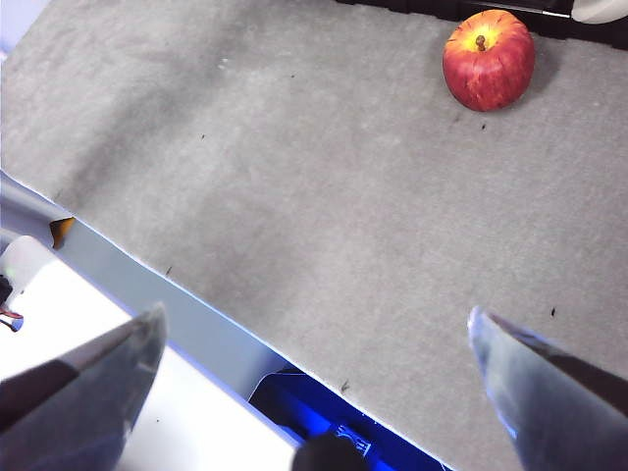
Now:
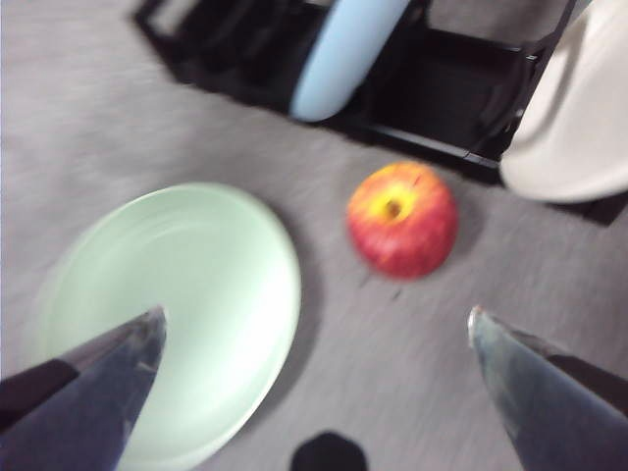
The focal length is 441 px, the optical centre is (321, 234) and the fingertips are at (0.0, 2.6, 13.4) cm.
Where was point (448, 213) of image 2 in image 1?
[527, 39]
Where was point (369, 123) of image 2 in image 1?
out of view
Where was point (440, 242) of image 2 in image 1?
[519, 62]
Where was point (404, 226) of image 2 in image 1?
[490, 52]
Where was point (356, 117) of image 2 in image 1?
out of view
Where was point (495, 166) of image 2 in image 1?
[567, 15]
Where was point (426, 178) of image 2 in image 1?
[508, 15]
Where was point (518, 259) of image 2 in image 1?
[587, 90]
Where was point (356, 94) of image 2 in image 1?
out of view
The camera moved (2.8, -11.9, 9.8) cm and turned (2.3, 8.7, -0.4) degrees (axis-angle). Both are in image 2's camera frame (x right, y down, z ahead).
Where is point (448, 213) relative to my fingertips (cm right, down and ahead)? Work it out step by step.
Same point in image 1: (527, 39)
Lens distortion: small
Without the rotation = (527, 39) rotated by (-2.3, -8.7, 0.4) degrees = (449, 71)
Shift in y = 71 − 213 = -142 px
Pixels from centre = 71 − 234 = -163 px
Depth = (focal length × move down − pixels from centre × move ahead) / shift = (441 × (-11.9) − (-163) × 9.8) / (-142) = (-5247.9 − (-1597.4)) / (-142) = -3650.5 / (-142) = 25.7 cm
Right of the camera = (x − centre x) × depth / focal length = (448 − 321) × 25.7 / 441 = 7.4 cm
Down from the camera = (y − centre y) × depth / focal length = (213 − 234) × 25.7 / 441 = -1.2 cm
From the fingertips = (right, down, depth) − fingertips = (7.4, -1.2, 25.7) − (0.0, 2.6, 13.4) = (7.4, -3.8, 12.3) cm
If I closed now, would that point be between the fingertips? no
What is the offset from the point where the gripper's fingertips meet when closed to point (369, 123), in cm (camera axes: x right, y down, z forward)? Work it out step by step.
Same point in image 1: out of view, so can't triangulate
Depth ≈ 34.7 cm
Right of the camera = (x − centre x) × depth / focal length = (369 − 321) × 34.7 / 441 = 3.8 cm
Down from the camera = (y − centre y) × depth / focal length = (123 − 234) × 34.7 / 441 = -8.7 cm
From the fingertips = (right, down, depth) − fingertips = (3.8, -8.7, 34.7) − (0.0, 2.6, 13.4) = (3.8, -11.3, 21.3) cm
If I closed now, would that point be between the fingertips? no
